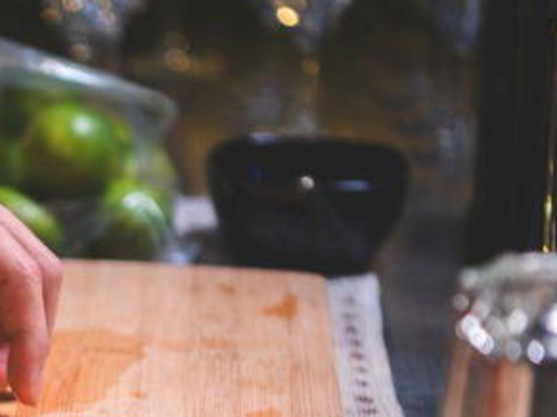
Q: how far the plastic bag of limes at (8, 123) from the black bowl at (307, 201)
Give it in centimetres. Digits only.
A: 21.3
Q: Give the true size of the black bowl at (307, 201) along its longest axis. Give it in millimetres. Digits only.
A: 96
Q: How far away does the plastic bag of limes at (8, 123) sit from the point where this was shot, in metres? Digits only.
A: 1.381
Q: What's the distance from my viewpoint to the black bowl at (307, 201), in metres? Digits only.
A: 1.237
